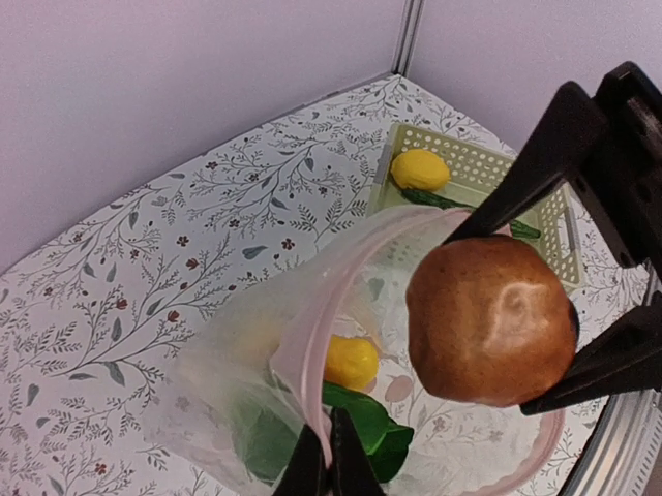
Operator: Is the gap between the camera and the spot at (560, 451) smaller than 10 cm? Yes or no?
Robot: No.
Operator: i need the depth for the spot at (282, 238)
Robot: Approximately 46 cm.
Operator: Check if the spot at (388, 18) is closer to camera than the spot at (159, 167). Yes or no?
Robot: No.
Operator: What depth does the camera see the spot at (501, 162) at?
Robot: Approximately 49 cm.
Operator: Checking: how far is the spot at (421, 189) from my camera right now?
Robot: Approximately 50 cm.
